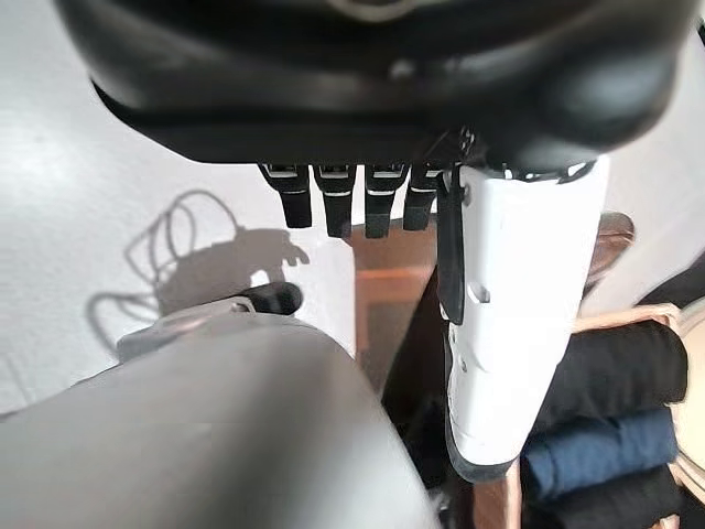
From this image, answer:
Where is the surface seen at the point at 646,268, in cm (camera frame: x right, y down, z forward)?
(78.6, 2.4, 98.6)

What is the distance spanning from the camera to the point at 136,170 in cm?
55.7

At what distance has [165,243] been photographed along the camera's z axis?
0.560 m

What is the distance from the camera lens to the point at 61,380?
1.674ft

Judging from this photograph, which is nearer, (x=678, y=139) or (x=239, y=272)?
(x=239, y=272)

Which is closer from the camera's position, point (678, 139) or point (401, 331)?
point (401, 331)

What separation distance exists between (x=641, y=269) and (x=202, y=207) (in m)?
1.108

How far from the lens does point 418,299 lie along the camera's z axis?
2.278 feet

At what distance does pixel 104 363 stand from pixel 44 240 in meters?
0.195

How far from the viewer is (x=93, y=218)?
53.2 centimetres

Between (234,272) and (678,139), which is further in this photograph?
(678,139)

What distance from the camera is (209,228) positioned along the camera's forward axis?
0.584 m

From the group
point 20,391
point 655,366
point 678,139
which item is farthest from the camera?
point 678,139

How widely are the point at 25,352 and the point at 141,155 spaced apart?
1.065 feet

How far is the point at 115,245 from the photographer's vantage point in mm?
538

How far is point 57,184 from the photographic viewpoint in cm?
52.2

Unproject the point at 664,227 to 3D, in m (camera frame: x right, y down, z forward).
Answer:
(0.872, -0.093, 1.026)

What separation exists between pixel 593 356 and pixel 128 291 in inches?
23.72

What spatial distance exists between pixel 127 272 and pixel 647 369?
26.07 inches

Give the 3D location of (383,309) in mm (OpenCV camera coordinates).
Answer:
(41, 93, 669)

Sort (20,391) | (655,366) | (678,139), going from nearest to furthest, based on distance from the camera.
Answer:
1. (655,366)
2. (20,391)
3. (678,139)

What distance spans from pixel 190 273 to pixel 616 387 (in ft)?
1.862

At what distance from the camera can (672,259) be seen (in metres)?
1.032
